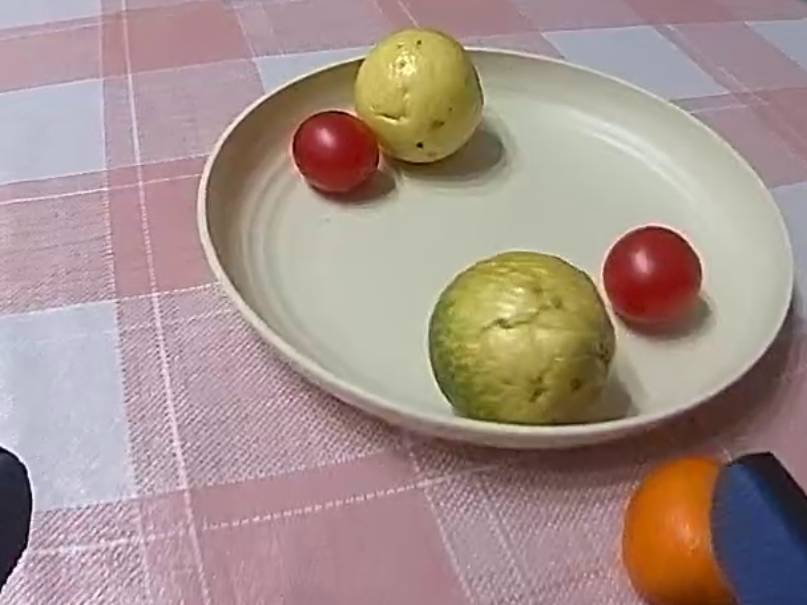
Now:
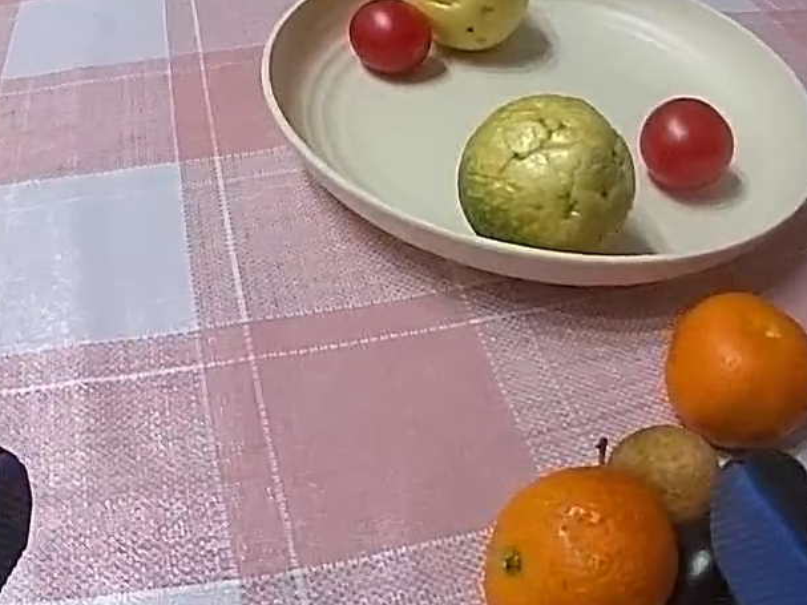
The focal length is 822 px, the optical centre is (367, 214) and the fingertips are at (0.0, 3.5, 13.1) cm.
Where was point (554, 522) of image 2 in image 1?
out of view
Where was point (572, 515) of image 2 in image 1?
out of view
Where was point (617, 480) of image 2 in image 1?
out of view
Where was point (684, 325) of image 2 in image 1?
[643, 491]
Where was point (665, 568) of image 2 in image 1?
out of view
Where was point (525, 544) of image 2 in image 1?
out of view
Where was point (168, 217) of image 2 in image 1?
[104, 365]
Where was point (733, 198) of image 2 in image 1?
[700, 329]
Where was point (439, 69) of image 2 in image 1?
[388, 185]
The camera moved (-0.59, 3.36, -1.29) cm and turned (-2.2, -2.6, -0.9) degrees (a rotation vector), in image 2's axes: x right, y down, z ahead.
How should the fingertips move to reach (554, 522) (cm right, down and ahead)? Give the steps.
Match in image 1: out of view, so can't triangulate
Estimated depth ≈ 13.7 cm
Right of the camera ≈ 3.3 cm
Down from the camera ≈ 5.5 cm
From the fingertips = (right, down, depth) - fingertips = (3.3, 5.5, 13.7) - (0.0, 3.5, 13.1) = (3.3, 2.0, 0.6) cm
Between the fingers? no
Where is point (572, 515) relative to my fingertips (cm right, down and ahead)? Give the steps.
Match in image 1: out of view, so can't triangulate
Estimated depth ≈ 13.7 cm
Right of the camera ≈ 3.7 cm
Down from the camera ≈ 5.4 cm
From the fingertips = (right, down, depth) - fingertips = (3.7, 5.4, 13.7) - (0.0, 3.5, 13.1) = (3.7, 1.9, 0.6) cm
Between the fingers? no
